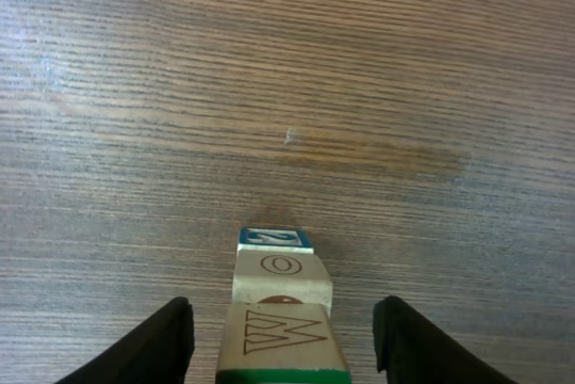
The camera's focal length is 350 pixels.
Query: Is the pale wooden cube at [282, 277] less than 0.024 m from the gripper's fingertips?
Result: Yes.
